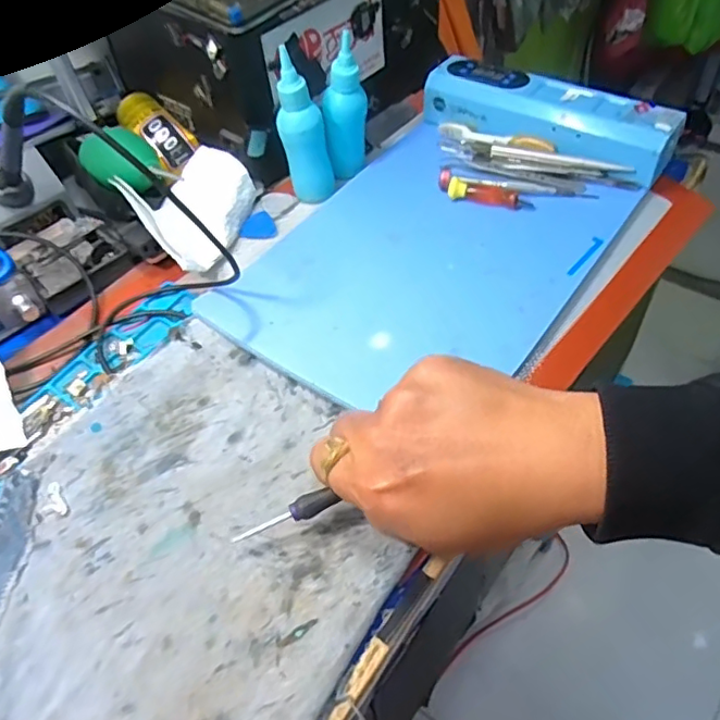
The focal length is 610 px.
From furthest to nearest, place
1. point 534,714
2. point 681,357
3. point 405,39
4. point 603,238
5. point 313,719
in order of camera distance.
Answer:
point 681,357, point 534,714, point 405,39, point 603,238, point 313,719

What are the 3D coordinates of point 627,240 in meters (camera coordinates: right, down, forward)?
(0.201, -0.090, 0.462)

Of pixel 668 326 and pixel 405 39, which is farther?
pixel 668 326

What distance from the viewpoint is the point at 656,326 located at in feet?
4.715

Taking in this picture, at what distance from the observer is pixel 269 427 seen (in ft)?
1.214

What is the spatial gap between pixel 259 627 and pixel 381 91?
1.586ft

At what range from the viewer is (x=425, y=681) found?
0.476 m

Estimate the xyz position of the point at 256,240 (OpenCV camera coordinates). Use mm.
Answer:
(-82, -94, 485)

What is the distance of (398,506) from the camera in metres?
0.274

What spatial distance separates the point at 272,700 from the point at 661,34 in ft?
5.180

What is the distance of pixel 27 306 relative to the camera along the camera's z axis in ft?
1.402

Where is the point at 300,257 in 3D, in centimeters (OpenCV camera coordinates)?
(-4.4, -7.6, 45.6)

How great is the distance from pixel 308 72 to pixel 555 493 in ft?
1.273

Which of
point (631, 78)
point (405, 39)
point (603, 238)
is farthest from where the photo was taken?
point (631, 78)

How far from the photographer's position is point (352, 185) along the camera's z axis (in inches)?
20.37

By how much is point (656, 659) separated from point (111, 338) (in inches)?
41.18

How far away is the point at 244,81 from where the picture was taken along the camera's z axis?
0.464 meters

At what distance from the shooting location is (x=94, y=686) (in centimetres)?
28.7

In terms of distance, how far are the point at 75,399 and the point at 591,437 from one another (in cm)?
30.9

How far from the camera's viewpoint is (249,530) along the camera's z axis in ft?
1.085

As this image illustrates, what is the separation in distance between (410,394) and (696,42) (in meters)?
1.509

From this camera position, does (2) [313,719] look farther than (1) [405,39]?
No
